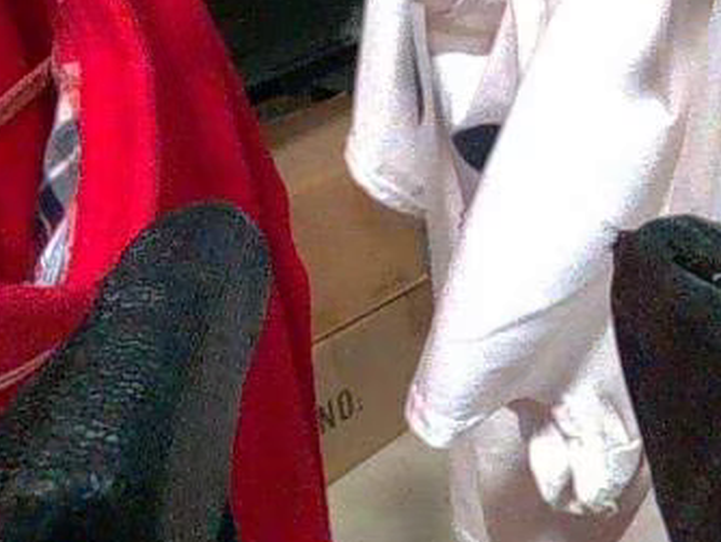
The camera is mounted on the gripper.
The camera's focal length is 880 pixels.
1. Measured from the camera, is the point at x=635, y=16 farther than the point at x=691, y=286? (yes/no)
Yes
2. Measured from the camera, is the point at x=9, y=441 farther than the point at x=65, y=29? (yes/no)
No
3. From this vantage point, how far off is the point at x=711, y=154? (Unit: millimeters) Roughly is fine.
~337 millimeters
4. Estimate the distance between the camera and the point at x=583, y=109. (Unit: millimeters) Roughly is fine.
~337 millimeters
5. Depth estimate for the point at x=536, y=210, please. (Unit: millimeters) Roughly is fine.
~352 millimeters
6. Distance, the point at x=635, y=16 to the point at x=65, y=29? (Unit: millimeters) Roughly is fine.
~206 millimeters
